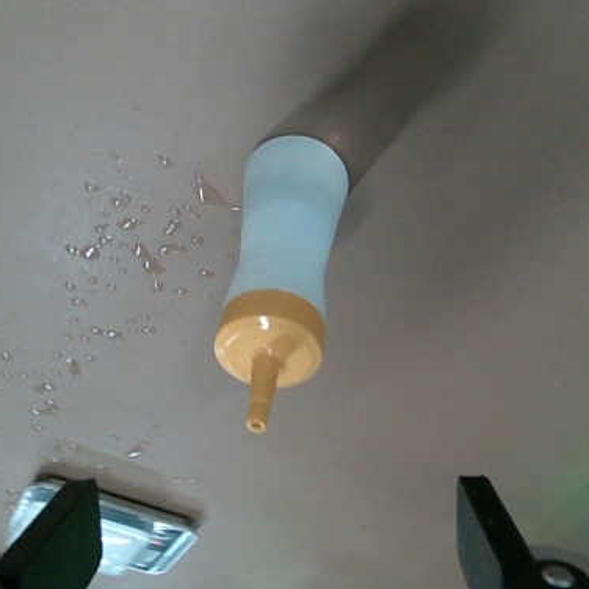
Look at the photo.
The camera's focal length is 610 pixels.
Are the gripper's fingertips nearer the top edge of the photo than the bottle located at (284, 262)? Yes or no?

no

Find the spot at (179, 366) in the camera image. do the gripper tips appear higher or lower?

lower

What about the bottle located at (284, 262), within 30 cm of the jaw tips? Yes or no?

yes

